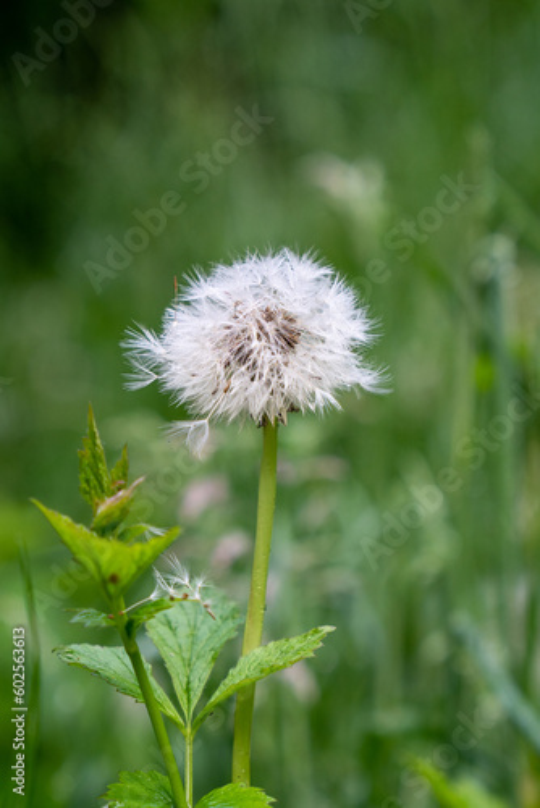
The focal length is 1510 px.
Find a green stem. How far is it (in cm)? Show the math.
Location: (256, 605)
Edges: (240, 779), (272, 427)
Apparent size = √((272 - 240)² + (779 - 427)²) = 353 px
True size ≈ 6.2 cm
Distance = focal length · true size / apparent size = 1510 · 6.2 / 353 = 26.5 cm
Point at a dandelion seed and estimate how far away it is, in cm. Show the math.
Location: (256, 343)
Edges: (130, 375), (369, 320)
Apparent size = √((369 - 130)² + (375 - 320)²) = 245 px
True size ≈ 4.7 cm
Distance = focal length · true size / apparent size = 1510 · 4.7 / 245 = 29.0 cm
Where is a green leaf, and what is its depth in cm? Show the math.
Location: (109, 551)
Edges: (33, 501), (147, 566)
Apparent size = √((147 - 33)² + (566 - 501)²) = 131 px
True size ≈ 2.1 cm
Distance = focal length · true size / apparent size = 1510 · 2.1 / 131 = 24.2 cm
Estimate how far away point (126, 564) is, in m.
0.24
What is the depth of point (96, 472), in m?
0.25
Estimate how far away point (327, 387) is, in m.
0.28
